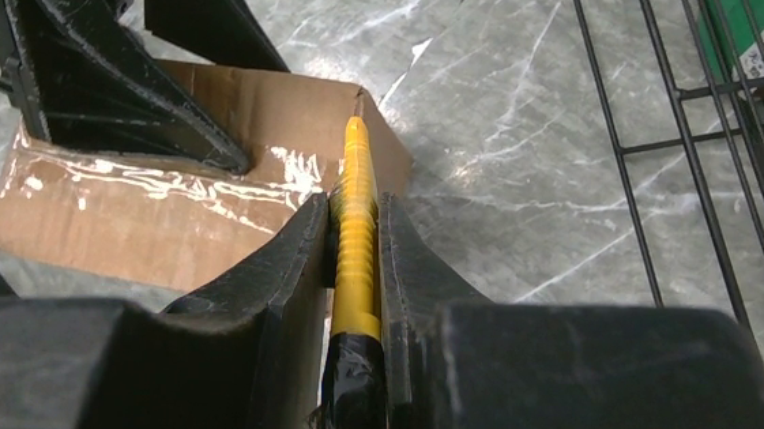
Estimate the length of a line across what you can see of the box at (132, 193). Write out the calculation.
Physical span ≈ 18.2 cm
Edge pixels: (4, 250), (367, 91)
Apparent span = √((367 - 4)² + (250 - 91)²) = 396 px
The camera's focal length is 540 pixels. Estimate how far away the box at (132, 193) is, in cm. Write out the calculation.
Depth = focal length · physical span / apparent span = 540 · 18.2 / 396 = 24.8 cm
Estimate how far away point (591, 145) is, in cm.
40.4
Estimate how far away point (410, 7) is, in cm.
46.6
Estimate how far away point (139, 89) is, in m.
0.20
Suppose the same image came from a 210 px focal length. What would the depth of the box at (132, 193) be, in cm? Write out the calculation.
Depth = focal length · physical span / apparent span = 210 · 18.2 / 396 = 9.7 cm
